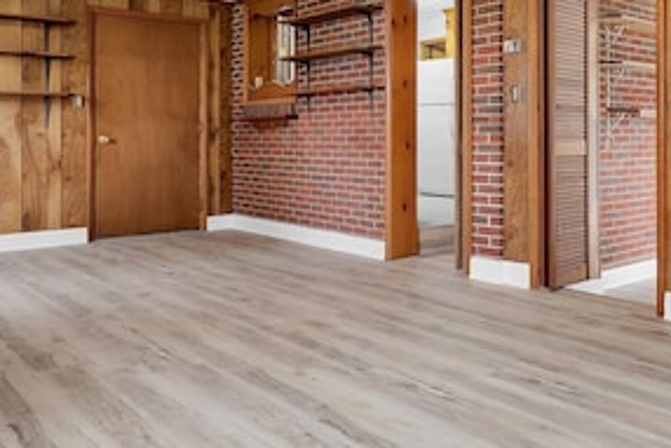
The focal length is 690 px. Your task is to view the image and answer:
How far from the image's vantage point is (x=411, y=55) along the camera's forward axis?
17.6 ft

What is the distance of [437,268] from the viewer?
5051mm

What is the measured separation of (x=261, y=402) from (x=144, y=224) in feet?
16.3

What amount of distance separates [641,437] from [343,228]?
13.3 feet

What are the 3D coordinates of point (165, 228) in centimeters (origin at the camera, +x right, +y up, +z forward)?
(-161, 0, 756)

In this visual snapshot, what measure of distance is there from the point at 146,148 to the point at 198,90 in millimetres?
791

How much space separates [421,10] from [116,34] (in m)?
3.43

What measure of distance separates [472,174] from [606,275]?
1.26m

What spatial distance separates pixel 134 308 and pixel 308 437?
7.19ft

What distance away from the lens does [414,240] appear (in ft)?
18.4

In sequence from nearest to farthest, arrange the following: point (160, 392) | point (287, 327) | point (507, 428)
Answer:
point (507, 428) < point (160, 392) < point (287, 327)

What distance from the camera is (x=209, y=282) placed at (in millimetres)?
4974

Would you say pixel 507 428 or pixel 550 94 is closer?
pixel 507 428

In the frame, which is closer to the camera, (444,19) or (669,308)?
(669,308)

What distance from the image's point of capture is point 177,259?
597 centimetres

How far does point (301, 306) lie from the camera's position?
418 cm

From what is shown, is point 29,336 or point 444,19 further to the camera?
point 444,19

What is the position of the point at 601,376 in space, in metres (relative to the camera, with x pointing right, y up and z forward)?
(1.08, -0.62, 2.72)

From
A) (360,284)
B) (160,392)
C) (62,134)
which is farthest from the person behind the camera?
(62,134)

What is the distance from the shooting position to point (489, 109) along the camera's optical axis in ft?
14.7

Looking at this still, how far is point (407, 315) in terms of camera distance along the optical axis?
3850 millimetres

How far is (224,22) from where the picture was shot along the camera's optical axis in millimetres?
7570

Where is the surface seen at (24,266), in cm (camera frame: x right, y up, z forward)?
(-222, -26, 593)
